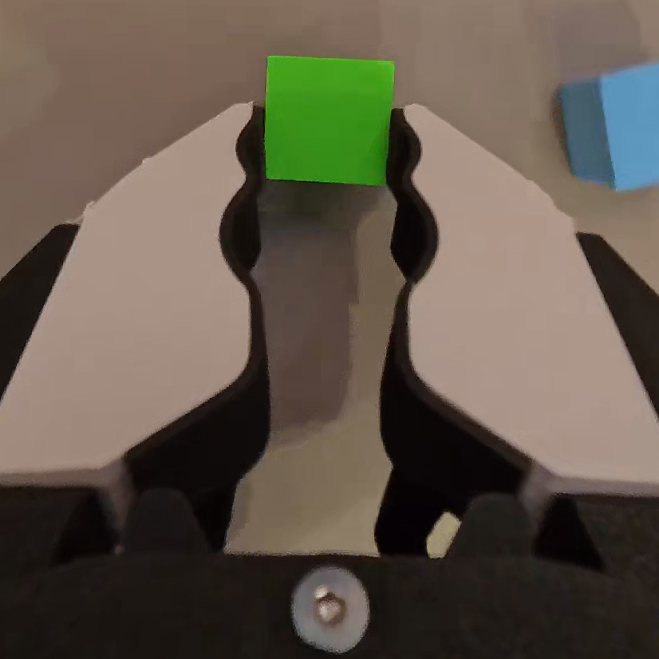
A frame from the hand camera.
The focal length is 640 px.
point 281,76-point 6,450 closer to camera ... point 6,450
point 454,523-point 334,211 closer to camera ... point 334,211
point 158,64-point 619,534 closer to camera ... point 619,534
point 334,211 ↔ point 619,534 distance ... 11.3 centimetres
camera depth of point 241,219 ... 9.7 centimetres
